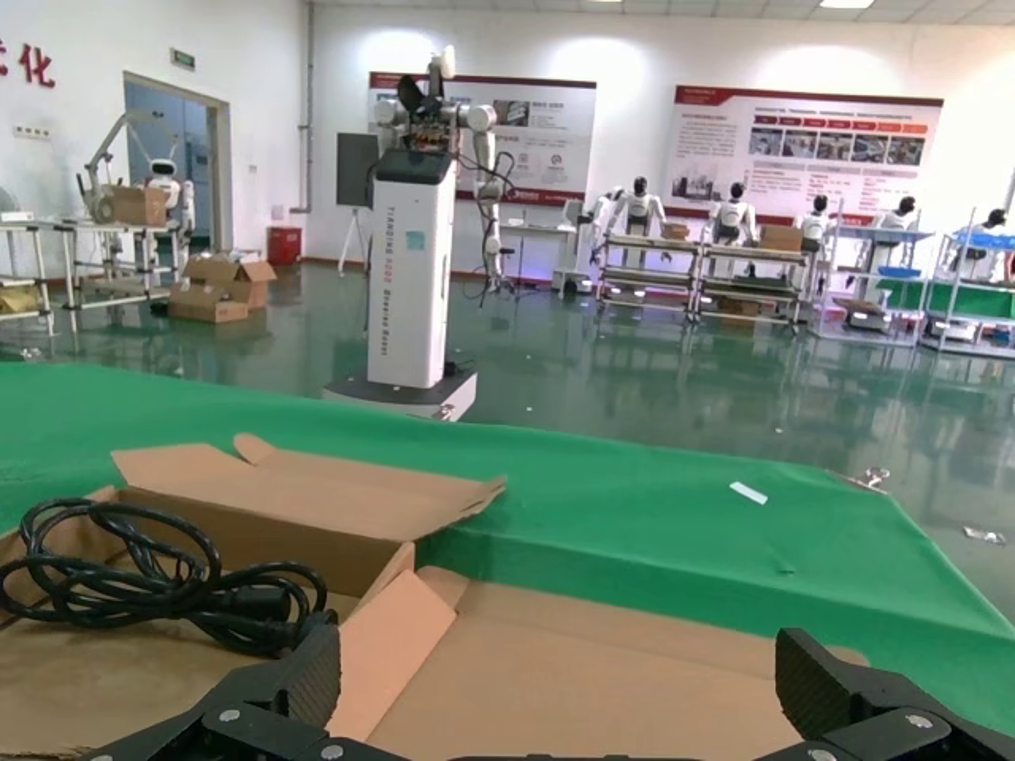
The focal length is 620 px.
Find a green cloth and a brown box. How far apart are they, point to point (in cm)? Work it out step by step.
Green cloth: pixel (608, 522), depth ~ 58.7 cm
Brown box: pixel (138, 206), depth ~ 466.8 cm
Offset across the image ~ 326.7 cm
Depth offset = 466.8 - 58.7 = 408.1 cm
Straight-line distance = sqrt(offset across the image**2 + depth offset**2) = sqrt(326.7**2 + 408.1**2) = 522.8 cm
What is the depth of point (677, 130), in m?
6.129
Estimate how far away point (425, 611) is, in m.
0.403
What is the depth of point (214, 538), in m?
0.471
